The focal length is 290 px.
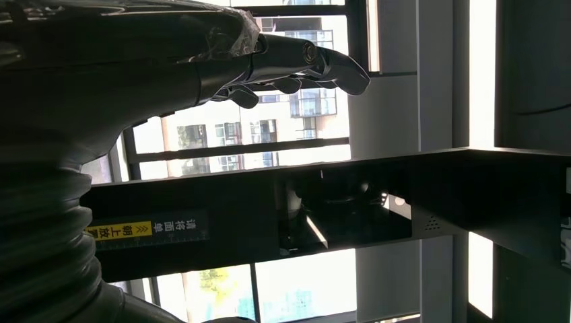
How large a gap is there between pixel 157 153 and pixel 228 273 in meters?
1.306

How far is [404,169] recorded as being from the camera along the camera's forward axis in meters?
0.519

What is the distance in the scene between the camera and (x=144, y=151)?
270.9 cm

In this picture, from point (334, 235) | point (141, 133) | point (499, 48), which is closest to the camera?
point (334, 235)

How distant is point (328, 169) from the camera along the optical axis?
1.649 feet

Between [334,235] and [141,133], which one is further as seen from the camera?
[141,133]

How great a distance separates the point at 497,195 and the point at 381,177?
18.5 cm

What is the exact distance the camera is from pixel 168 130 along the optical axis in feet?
8.935

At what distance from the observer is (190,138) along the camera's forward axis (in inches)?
108.58

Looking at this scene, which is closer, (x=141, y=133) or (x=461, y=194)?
(x=461, y=194)

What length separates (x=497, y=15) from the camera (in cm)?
163.3

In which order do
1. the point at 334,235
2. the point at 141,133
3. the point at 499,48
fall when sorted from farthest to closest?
the point at 141,133, the point at 499,48, the point at 334,235

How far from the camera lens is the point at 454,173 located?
1.735 feet

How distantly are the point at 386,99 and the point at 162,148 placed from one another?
215.6cm

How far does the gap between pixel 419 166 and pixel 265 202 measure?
0.927 feet

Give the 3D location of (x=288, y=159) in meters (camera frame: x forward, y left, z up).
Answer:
(2.884, -0.024, 0.035)

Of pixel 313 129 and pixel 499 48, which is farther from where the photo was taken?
pixel 313 129

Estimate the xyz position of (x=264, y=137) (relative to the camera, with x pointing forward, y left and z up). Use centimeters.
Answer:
(282.8, 21.1, 24.3)

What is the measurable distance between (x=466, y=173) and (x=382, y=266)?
2.508 m

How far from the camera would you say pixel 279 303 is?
279.4cm

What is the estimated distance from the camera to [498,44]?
5.401 feet

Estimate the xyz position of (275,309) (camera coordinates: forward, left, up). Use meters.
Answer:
(2.797, 0.107, -1.422)

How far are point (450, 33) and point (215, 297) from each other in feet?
10.474
